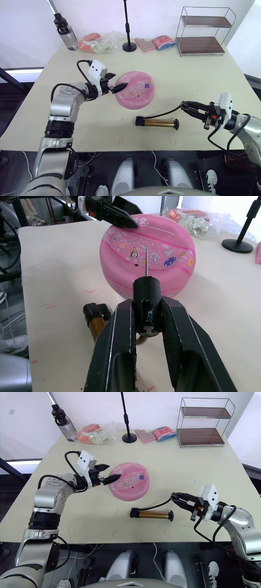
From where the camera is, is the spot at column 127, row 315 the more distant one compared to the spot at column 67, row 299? No
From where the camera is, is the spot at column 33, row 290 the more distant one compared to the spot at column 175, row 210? No
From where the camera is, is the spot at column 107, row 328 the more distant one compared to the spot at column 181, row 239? No
